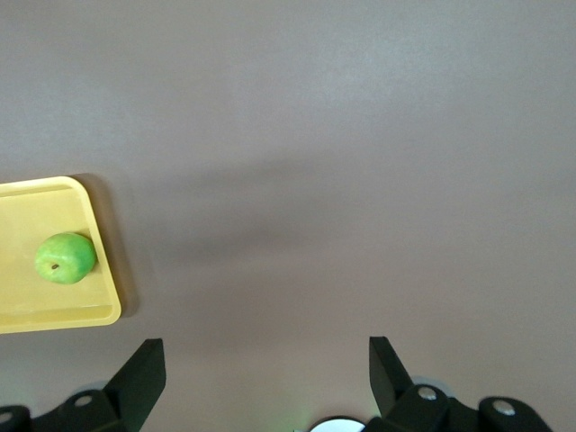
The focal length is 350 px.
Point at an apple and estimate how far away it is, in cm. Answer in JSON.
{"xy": [64, 258], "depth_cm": 52.6}
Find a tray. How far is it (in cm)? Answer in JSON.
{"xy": [53, 319], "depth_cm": 61.9}
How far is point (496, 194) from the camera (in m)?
0.521
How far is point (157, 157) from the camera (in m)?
0.543
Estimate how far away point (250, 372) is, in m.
0.647
